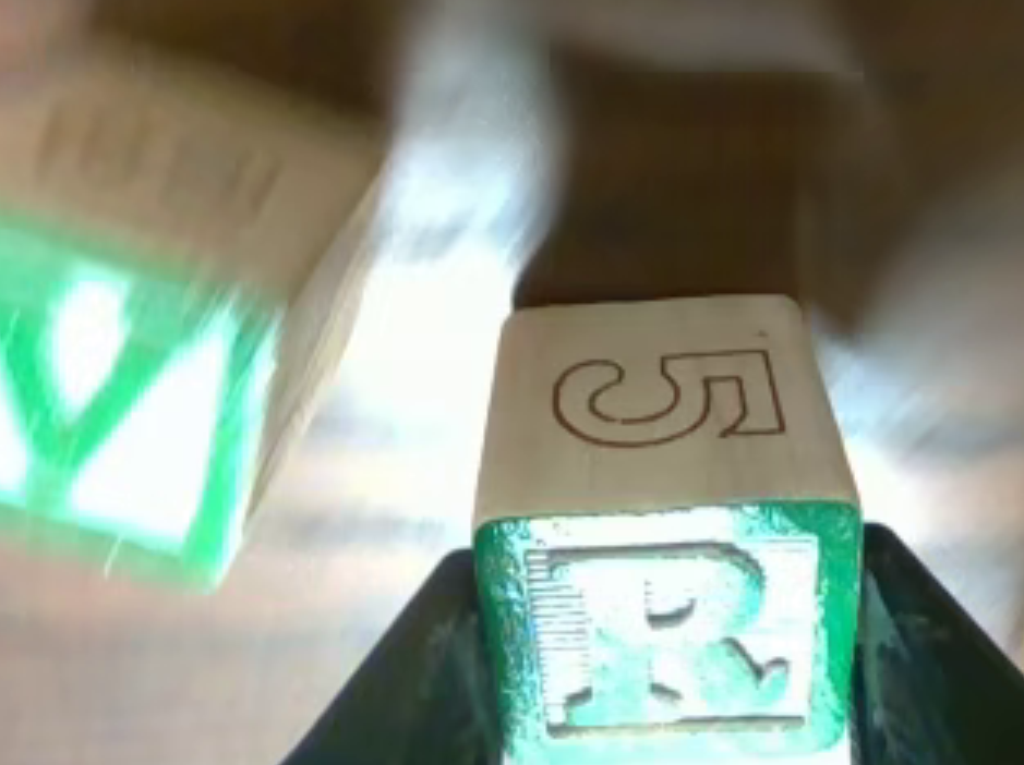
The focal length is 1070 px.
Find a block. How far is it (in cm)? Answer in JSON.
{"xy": [665, 514], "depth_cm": 8.2}
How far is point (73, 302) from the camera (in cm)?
7.5
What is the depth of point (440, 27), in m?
0.096
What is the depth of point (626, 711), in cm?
8.9
